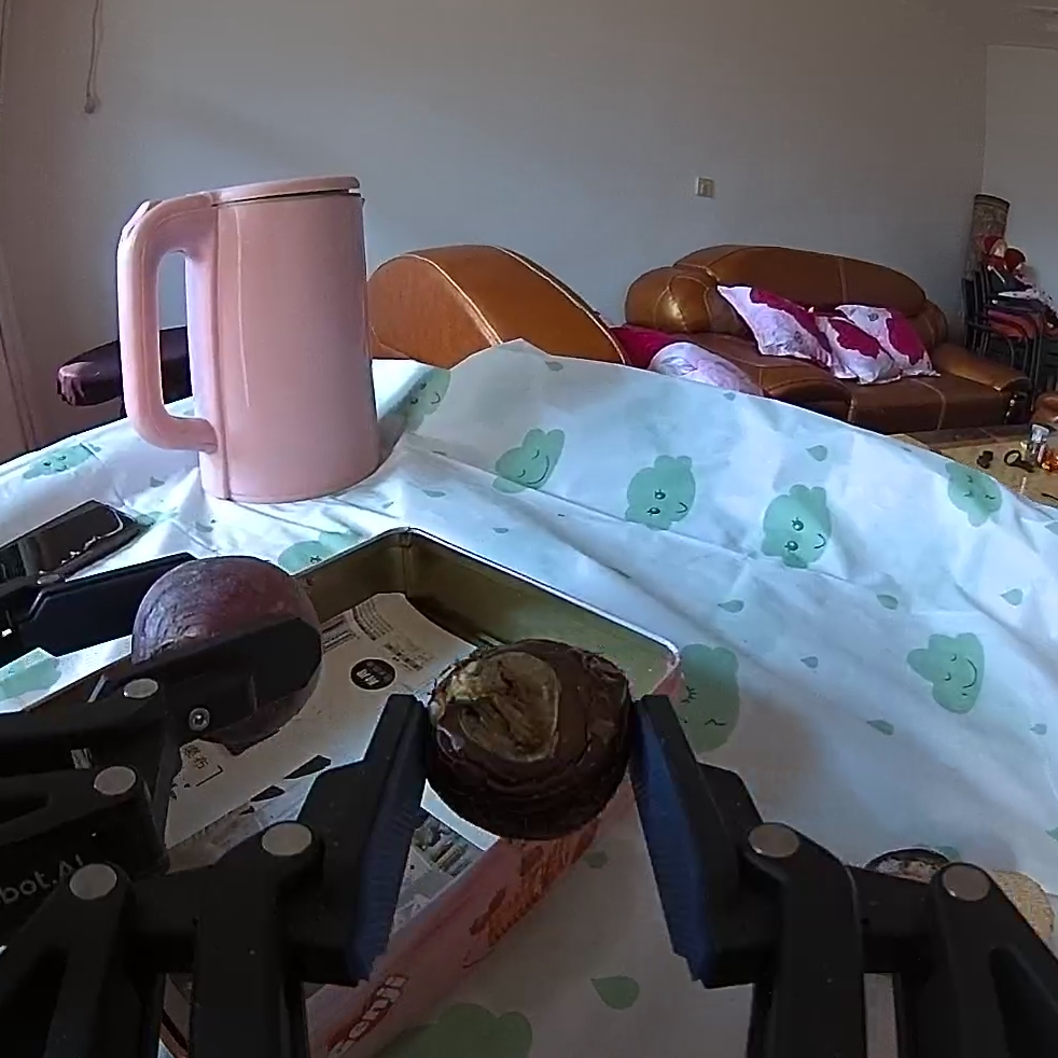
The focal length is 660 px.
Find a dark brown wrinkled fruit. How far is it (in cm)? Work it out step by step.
Pixel: (529, 751)
Edges: (434, 737), (628, 741)
Apparent span = √((628 − 434)² + (741 − 737)²) = 194 px
True span ≈ 3.3 cm
Distance = focal length × true span / apparent span = 660 × 3.3 / 194 = 11.2 cm
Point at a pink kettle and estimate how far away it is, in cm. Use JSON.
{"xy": [284, 426], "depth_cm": 41.4}
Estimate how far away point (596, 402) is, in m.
0.470
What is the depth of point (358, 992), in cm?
12.0
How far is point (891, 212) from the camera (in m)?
3.052
